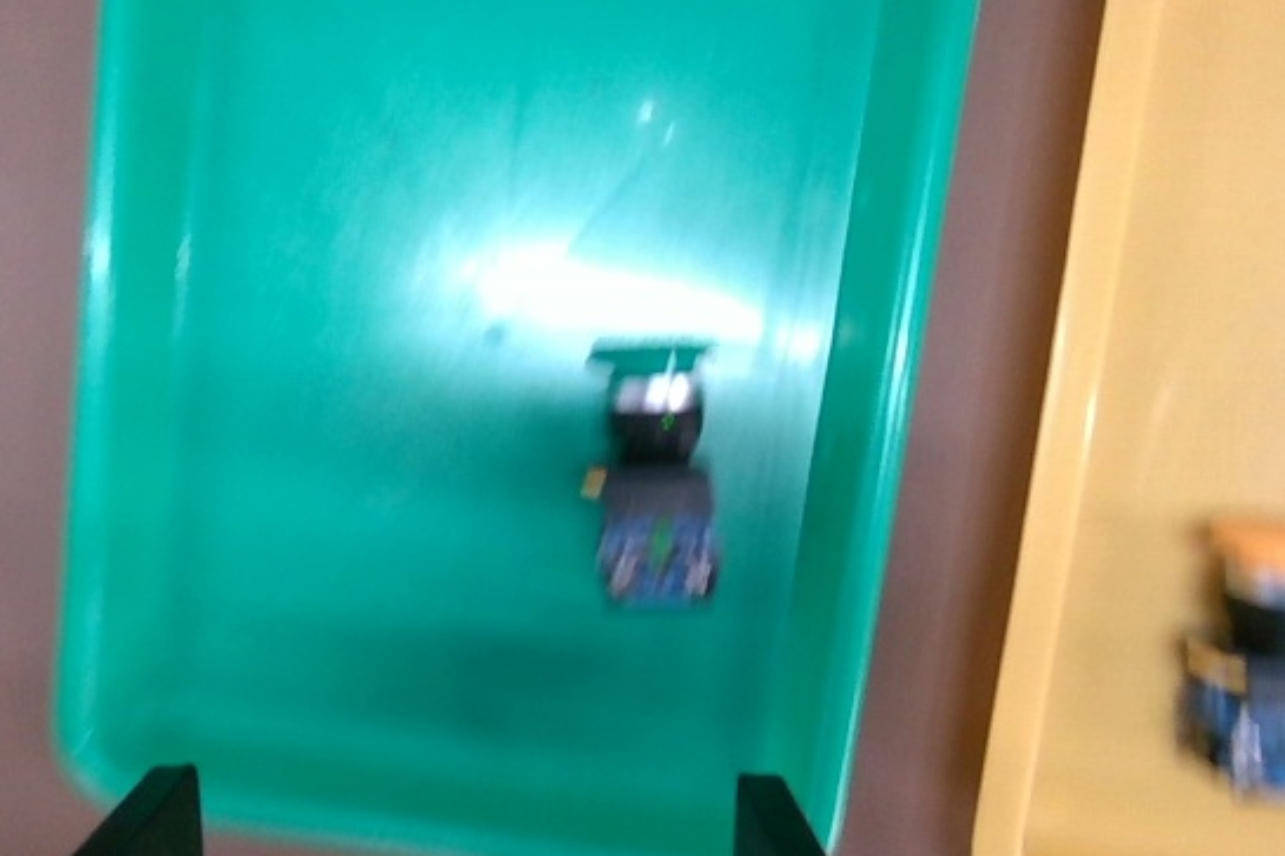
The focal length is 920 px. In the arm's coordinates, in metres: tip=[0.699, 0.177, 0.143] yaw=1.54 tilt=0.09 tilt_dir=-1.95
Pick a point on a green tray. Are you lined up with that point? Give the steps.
Green tray: pixel (321, 175)
Going straight down, the gripper lands at: (534, 607)
Gap right in the picture: about -0.066 m
Gap up in the picture: about 0.142 m
Picture right, in the arm's axes = (cos(yaw), sin(yaw)) = (cos(1.54), sin(1.54)) = (0.031, 1.000)
Picture up, in the arm's axes = (-sin(yaw), cos(yaw)) = (-1.000, 0.031)
Move = gap right * picture right + gap up * picture up = -0.066 * (0.031, 1.000) + 0.142 * (-1.000, 0.031) = (-0.144, -0.062) m
New position = tip + move = (0.699, 0.177) + (-0.144, -0.062) = (0.555, 0.115) m
Length of the move = sqrt((-0.144)^2 + (-0.062)^2) = 0.157 m
Lined up (within 0.02 m)? 0.157 >= 0.02, so no
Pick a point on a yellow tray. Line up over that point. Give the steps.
Yellow tray: pixel (1142, 364)
Going straight down, the gripper lands at: (534, 607)
Gap right in the picture: about 0.190 m
Gap up in the picture: about 0.078 m
Picture right, in the arm's axes = (cos(yaw), sin(yaw)) = (cos(1.54), sin(1.54)) = (0.031, 1.000)
Picture up, in the arm's axes = (-sin(yaw), cos(yaw)) = (-1.000, 0.031)
Move = gap right * picture right + gap up * picture up = 0.190 * (0.031, 1.000) + 0.078 * (-1.000, 0.031) = (-0.072, 0.192) m
New position = tip + move = (0.699, 0.177) + (-0.072, 0.192) = (0.627, 0.369) m
Length of the move = sqrt((-0.072)^2 + 0.192^2) = 0.205 m
Lined up to begin with (within 0.02 m)? 0.205 >= 0.02, so no
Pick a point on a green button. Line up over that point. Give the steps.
Green button: pixel (654, 484)
Going straight down, the gripper lands at: (534, 607)
Gap right in the picture: about 0.038 m
Gap up in the picture: about 0.044 m
Picture right, in the arm's axes = (cos(yaw), sin(yaw)) = (cos(1.54), sin(1.54)) = (0.031, 1.000)
Picture up, in the arm's axes = (-sin(yaw), cos(yaw)) = (-1.000, 0.031)
Move = gap right * picture right + gap up * picture up = 0.038 * (0.031, 1.000) + 0.044 * (-1.000, 0.031) = (-0.043, 0.039) m
New position = tip + move = (0.699, 0.177) + (-0.043, 0.039) = (0.656, 0.216) m
Length of the move = sqrt((-0.043)^2 + 0.039^2) = 0.058 m
Lined up to begin with (within 0.02 m)? 0.058 >= 0.02, so no
